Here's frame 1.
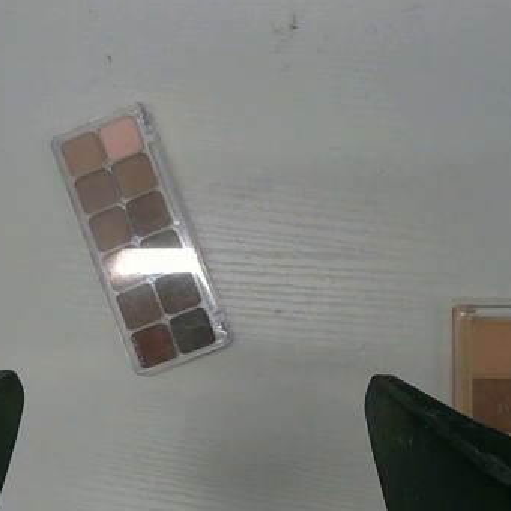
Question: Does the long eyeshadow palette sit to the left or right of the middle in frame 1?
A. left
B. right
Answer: A

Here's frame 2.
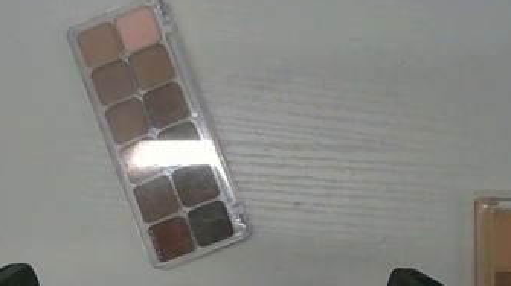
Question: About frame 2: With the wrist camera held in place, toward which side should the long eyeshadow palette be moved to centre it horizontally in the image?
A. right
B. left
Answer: A

